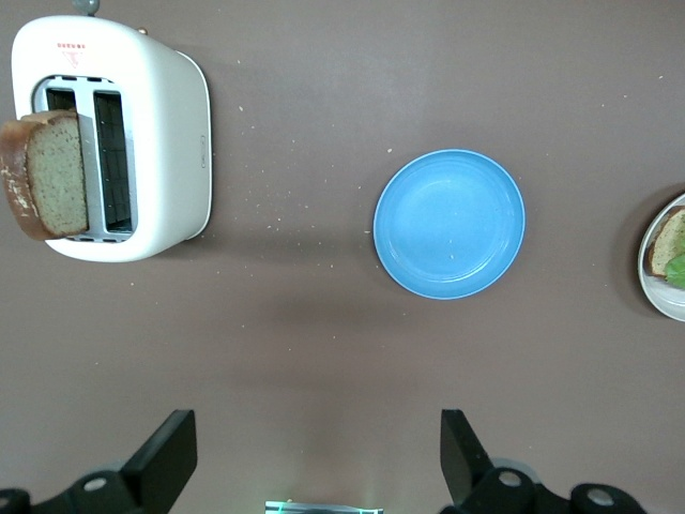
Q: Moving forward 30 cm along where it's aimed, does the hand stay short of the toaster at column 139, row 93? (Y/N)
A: N.
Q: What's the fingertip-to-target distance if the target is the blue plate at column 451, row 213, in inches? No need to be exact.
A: 17 in.
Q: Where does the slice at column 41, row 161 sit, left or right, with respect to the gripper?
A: Left.
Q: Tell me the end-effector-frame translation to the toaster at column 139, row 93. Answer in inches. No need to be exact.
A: Left 7 in, up 8 in, forward 9 in.
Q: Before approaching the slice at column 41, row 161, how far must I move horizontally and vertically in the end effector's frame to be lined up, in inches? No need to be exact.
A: Left 9 in, up 5 in.
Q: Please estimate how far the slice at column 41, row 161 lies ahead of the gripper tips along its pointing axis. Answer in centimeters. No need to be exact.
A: 18 cm.
